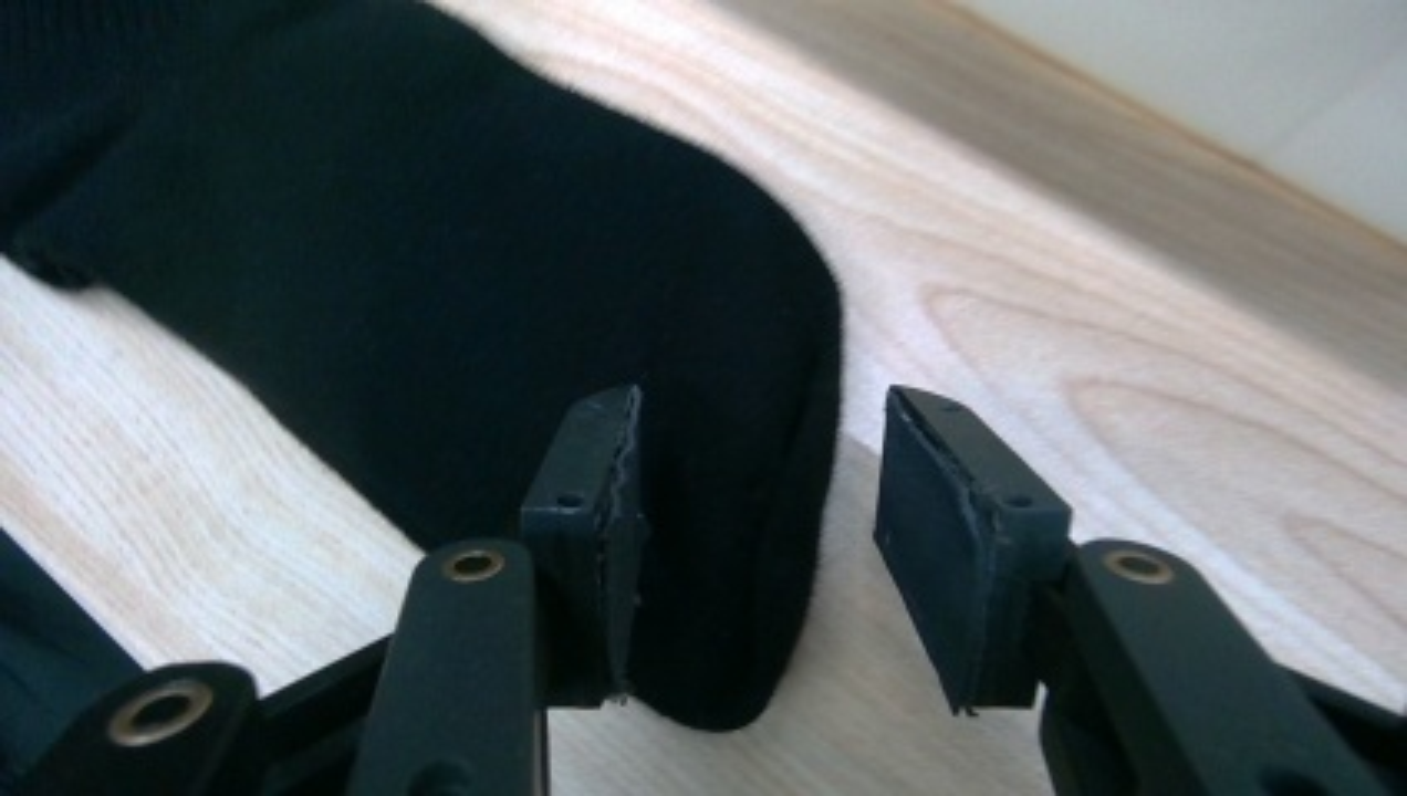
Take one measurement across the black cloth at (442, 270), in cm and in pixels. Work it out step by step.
True span ≈ 8.5 cm
Endpoints: (316, 453), (565, 93)
Span in the image = √((565 − 316)² + (453 − 93)²) = 438 px
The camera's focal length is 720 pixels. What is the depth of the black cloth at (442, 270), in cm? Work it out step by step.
Distance = focal length × true span / span in the image = 720 × 8.5 / 438 = 14.0 cm
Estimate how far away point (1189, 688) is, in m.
0.05
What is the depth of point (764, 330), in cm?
13.0
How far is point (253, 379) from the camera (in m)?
0.14
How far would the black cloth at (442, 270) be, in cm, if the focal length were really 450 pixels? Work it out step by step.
Distance = focal length × true span / span in the image = 450 × 8.5 / 438 = 8.7 cm
